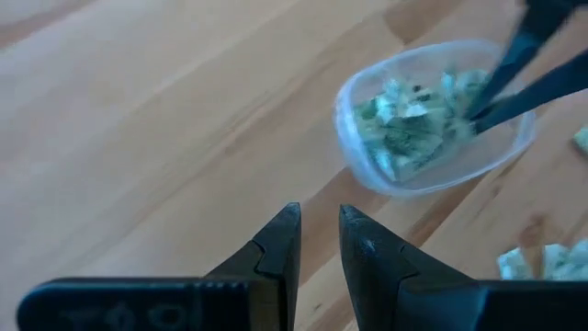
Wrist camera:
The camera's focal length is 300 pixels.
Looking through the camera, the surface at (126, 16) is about 8.9 in away.
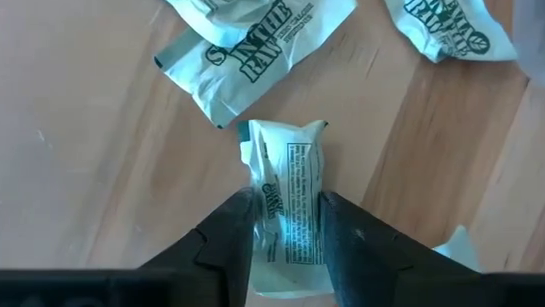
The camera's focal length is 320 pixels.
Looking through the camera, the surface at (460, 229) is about 4.8 in away.
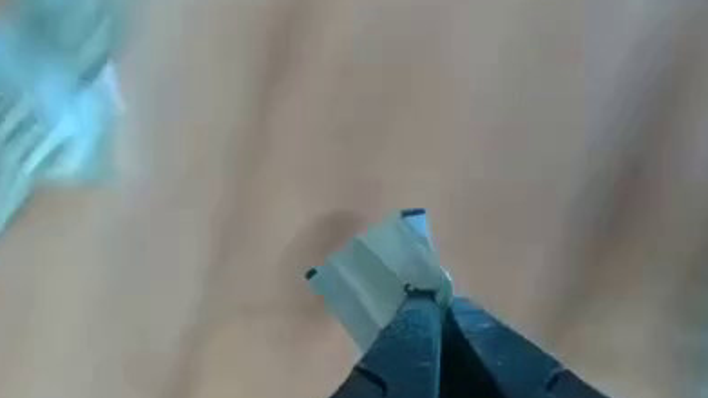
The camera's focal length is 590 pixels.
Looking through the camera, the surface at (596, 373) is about 6.5 in away.
